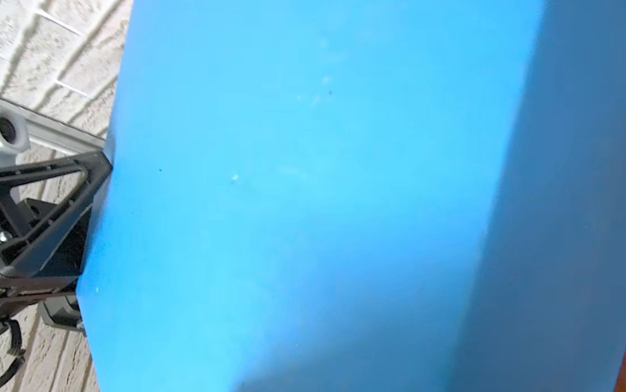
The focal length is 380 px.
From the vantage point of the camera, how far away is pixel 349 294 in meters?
0.072

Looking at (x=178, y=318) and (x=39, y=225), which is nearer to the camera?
(x=178, y=318)

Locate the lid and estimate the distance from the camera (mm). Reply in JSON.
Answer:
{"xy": [347, 150], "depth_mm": 77}

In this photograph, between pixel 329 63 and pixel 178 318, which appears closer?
pixel 329 63

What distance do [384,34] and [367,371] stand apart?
0.058 metres

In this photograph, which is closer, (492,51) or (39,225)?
(492,51)

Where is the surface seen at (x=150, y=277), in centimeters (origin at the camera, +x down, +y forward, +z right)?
(3.2, 16.9, -6.4)

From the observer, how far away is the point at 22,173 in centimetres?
29.2

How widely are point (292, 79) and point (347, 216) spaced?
40 millimetres

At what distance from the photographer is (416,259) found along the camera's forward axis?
6.1cm

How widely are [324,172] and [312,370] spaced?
3.8 centimetres

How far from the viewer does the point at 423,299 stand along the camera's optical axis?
59 millimetres

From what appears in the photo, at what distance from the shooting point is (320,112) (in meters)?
0.086

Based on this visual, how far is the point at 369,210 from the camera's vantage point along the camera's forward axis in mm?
70

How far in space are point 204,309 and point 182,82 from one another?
0.097 m

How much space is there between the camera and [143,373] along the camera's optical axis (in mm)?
154

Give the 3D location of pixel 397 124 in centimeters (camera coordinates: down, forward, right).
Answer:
(-1.2, 6.8, 1.5)

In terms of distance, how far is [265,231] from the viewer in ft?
0.322
